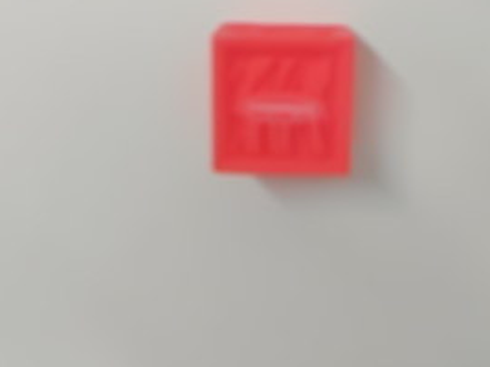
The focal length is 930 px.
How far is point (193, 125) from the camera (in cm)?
40.1
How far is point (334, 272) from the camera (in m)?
0.421
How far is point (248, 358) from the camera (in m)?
0.431
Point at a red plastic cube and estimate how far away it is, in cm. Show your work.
Location: (283, 79)
Opposite edges: (281, 172), (285, 26)
Span in pixels = sqrt((285 - 281)**2 + (172 - 26)**2) = 146 px
Actual span ~ 5.7 cm
Depth = focal length * actual span / span in pixels = 930 * 5.7 / 146 = 36.3 cm
